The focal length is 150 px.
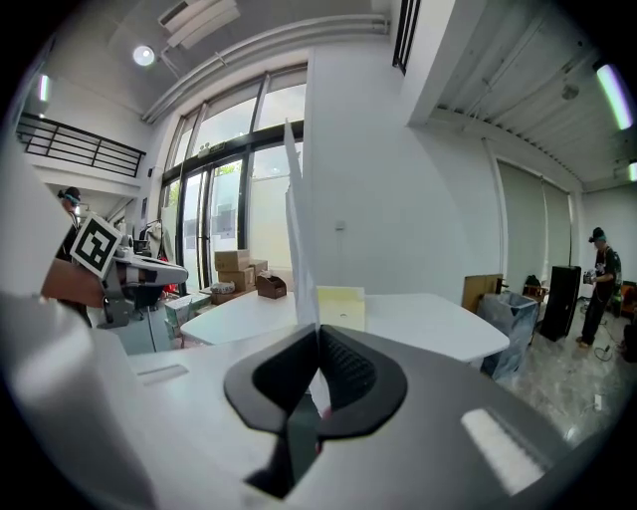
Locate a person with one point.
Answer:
(600, 289)

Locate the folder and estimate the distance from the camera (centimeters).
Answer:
(342, 304), 72.2 centimeters

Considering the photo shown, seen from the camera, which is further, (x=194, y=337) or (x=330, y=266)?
(x=330, y=266)

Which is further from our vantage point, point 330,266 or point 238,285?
point 330,266

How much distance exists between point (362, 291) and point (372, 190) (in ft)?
3.332

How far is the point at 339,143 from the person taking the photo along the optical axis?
1.359 metres

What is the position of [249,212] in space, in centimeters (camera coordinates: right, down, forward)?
(-99.4, -55.4, 194.8)

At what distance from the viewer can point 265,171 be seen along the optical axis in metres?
1.912

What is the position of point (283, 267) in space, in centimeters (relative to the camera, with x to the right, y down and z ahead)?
(-47.9, 19.4, 188.4)

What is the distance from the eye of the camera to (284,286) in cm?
88.1

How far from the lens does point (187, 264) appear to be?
2.223 metres

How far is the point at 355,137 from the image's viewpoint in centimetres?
132.5

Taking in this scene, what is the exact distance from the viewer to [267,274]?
884 millimetres

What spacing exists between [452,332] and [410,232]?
109.5cm

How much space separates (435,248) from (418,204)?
0.452 metres

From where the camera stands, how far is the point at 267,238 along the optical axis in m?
1.910

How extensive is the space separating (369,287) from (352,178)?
3.481ft

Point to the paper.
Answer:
(297,249)

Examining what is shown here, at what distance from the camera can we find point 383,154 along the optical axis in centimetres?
128.7

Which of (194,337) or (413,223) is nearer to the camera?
(194,337)
